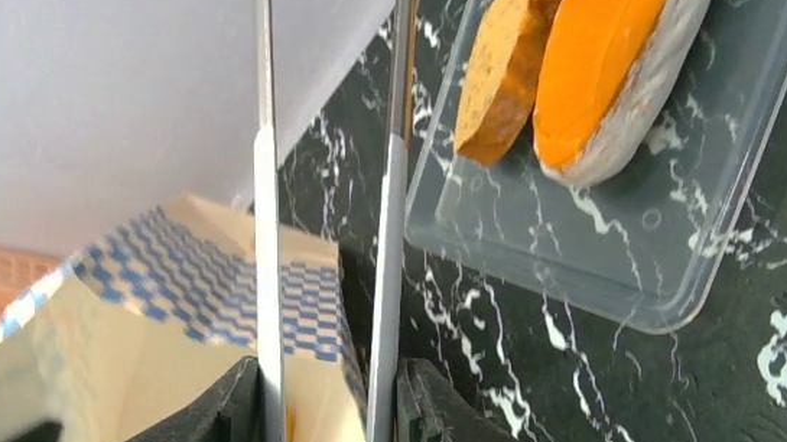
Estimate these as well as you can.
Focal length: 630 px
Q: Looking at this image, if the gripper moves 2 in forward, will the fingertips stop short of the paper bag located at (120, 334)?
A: Yes
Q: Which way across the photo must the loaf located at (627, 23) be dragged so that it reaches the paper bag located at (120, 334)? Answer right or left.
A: Left
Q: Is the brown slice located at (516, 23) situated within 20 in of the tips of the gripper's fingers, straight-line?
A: Yes
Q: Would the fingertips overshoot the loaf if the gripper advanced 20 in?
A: Yes
